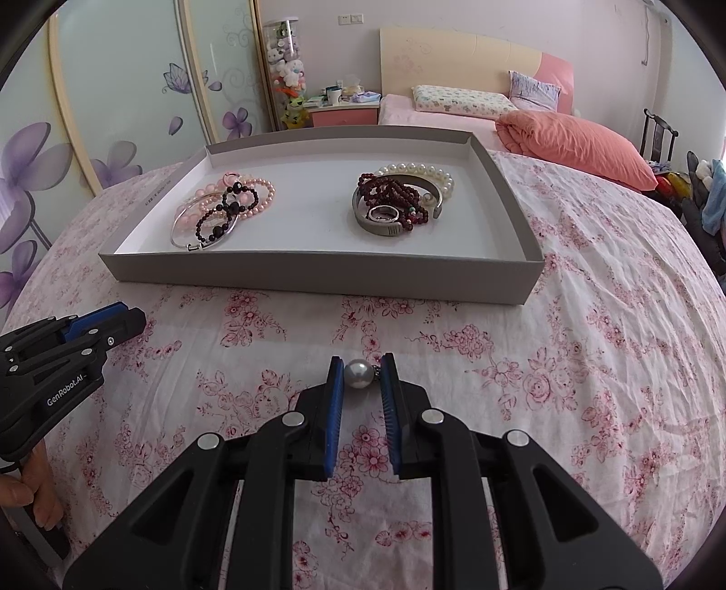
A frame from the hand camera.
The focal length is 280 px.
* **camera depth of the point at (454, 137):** 251 mm
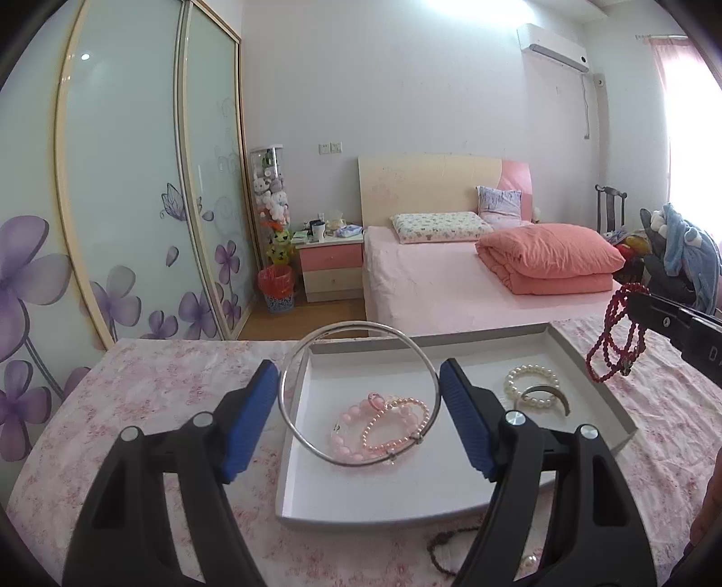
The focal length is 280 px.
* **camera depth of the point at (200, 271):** 1321 mm
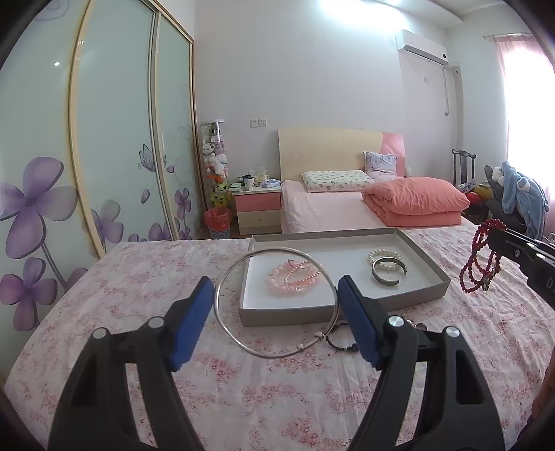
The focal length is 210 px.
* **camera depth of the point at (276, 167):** 2221 mm
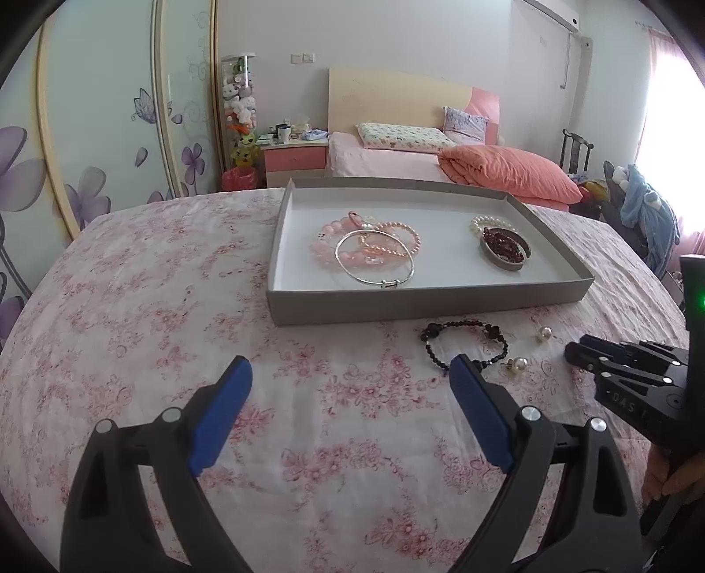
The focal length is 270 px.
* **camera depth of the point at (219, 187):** 1892 mm
